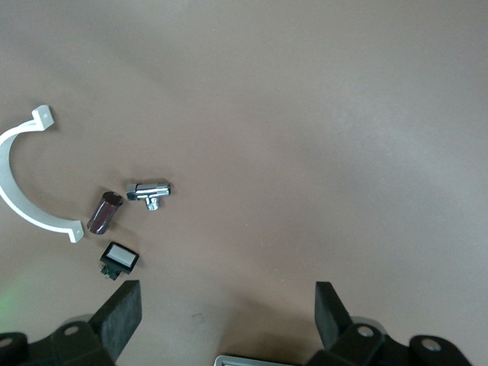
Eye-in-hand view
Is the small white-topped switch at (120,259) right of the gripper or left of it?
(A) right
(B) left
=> B
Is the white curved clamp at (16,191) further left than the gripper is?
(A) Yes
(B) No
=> A
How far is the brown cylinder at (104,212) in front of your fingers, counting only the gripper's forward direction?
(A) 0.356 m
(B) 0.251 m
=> B
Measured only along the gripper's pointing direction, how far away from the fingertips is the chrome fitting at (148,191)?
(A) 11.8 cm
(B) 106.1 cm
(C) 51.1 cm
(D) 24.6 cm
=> D
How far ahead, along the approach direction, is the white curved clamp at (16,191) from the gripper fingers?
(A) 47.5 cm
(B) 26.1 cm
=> B
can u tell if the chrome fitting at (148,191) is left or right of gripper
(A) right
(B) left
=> B
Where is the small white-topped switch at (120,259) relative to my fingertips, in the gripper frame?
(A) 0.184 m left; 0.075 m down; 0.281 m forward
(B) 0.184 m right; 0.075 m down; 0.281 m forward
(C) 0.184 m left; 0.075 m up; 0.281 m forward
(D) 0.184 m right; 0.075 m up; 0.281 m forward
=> A
